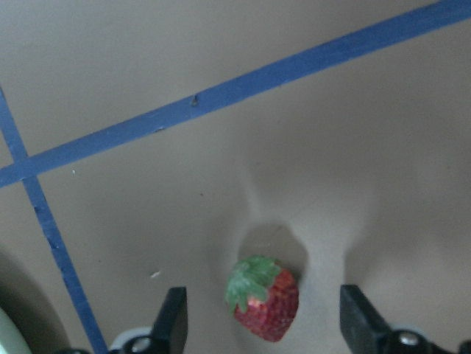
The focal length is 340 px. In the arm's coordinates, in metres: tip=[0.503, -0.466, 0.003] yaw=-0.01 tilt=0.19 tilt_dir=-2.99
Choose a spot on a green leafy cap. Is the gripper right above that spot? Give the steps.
Green leafy cap: pixel (254, 273)
Where the gripper would land: (262, 301)
Error right in the image ≈ -0.003 m
Error up in the image ≈ 0.016 m
Image right, in the arm's axes = (cos(yaw), sin(yaw)) = (cos(-0.01), sin(-0.01)) = (1.000, -0.010)
Image up, in the arm's axes = (-sin(yaw), cos(yaw)) = (0.010, 1.000)
Move = error right × image right + error up × image up = -0.003 × (1.000, -0.010) + 0.016 × (0.010, 1.000) = (-0.003, 0.016) m
Goal = tip + move = (0.503, -0.466) + (-0.003, 0.016) = (0.500, -0.450) m
Length of the move = √((-0.003)² + 0.016²) = 0.016 m
Lined up (within 0.02 m)? 0.016 < 0.02, so yes
